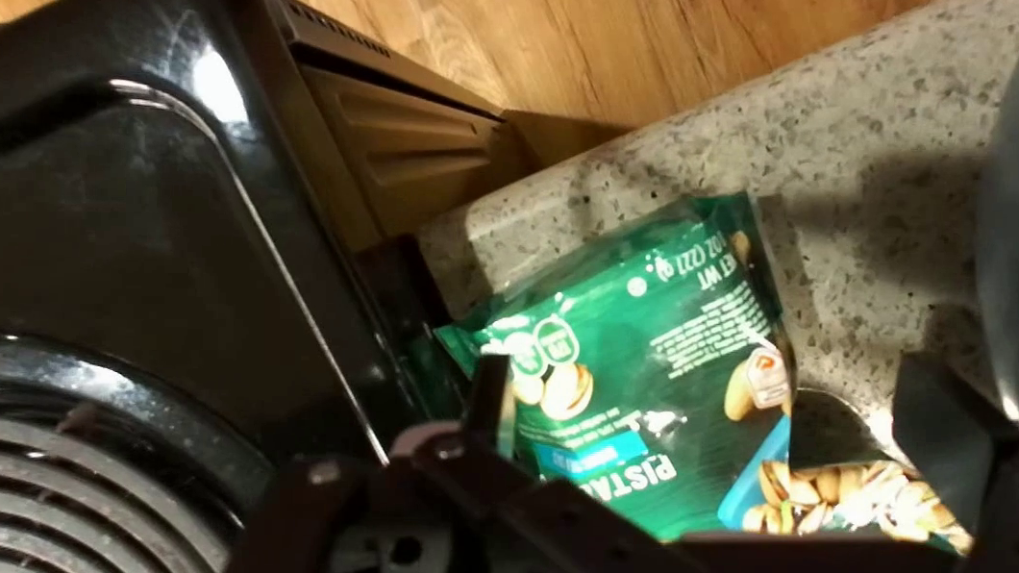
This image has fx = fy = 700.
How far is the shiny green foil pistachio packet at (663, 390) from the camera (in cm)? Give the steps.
Physical size ≈ 9.3 cm
Edges: (582, 247), (723, 495)
Size in pixels = √((723 − 582)² + (495 − 247)²) = 285 px
Depth = focal length × physical size / size in pixels = 700 × 9.3 / 285 = 22.8 cm
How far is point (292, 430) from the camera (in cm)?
21.8
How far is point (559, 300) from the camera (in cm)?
20.9
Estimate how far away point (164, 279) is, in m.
0.208
